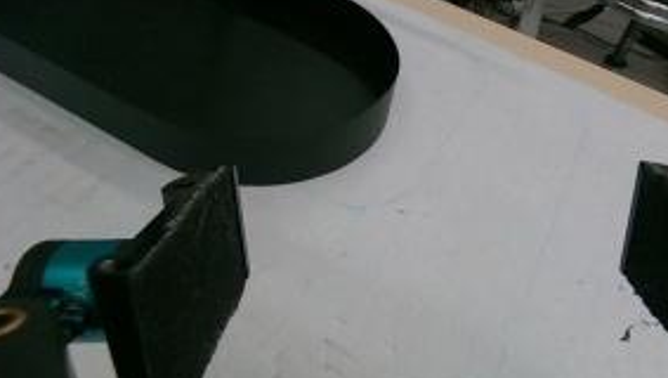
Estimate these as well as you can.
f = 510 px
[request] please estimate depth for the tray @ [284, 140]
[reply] 233mm
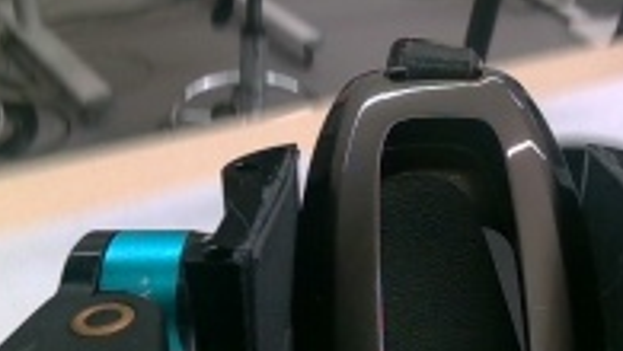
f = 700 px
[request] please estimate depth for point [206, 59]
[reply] 1818mm
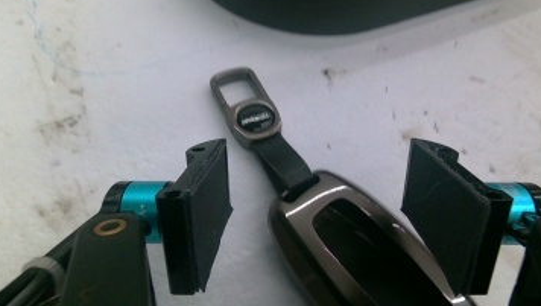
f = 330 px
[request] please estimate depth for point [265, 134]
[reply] 133mm
